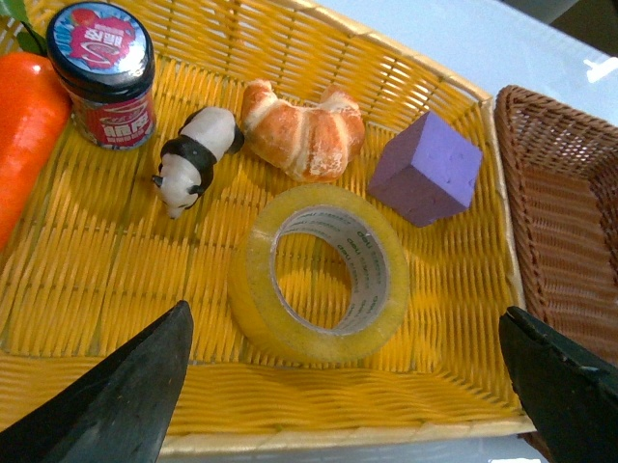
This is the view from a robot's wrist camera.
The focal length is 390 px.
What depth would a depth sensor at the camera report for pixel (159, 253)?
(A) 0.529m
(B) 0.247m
(B)
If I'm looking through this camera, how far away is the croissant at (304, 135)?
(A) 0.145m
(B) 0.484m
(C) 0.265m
(C)
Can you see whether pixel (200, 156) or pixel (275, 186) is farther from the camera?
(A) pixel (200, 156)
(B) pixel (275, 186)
(B)
